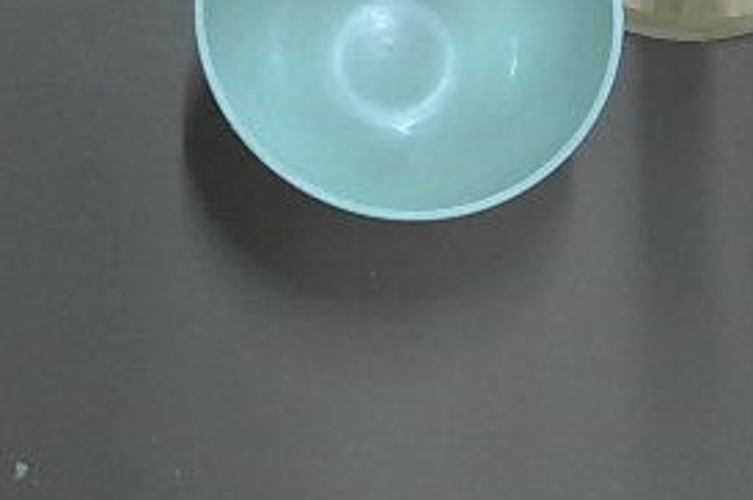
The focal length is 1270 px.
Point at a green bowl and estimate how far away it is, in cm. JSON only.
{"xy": [413, 15], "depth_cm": 44.6}
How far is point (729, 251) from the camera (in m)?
0.443
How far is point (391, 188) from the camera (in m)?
0.414
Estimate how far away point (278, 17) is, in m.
0.432
